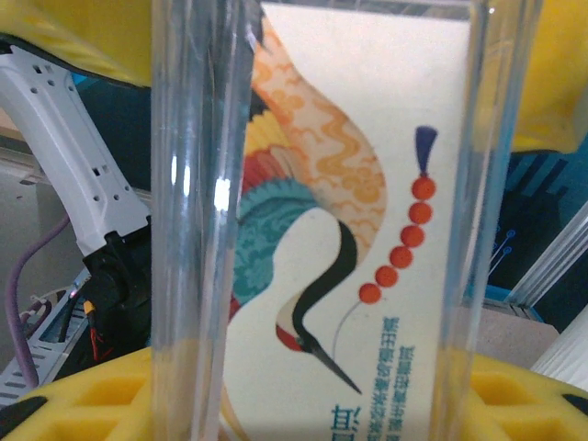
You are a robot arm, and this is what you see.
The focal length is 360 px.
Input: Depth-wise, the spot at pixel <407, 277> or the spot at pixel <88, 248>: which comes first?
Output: spot at pixel <407, 277>
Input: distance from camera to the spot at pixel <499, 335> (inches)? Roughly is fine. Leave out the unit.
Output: 26
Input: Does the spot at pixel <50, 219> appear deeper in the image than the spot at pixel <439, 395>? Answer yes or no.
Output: Yes.
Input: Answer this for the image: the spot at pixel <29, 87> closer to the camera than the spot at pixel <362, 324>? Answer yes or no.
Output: No.
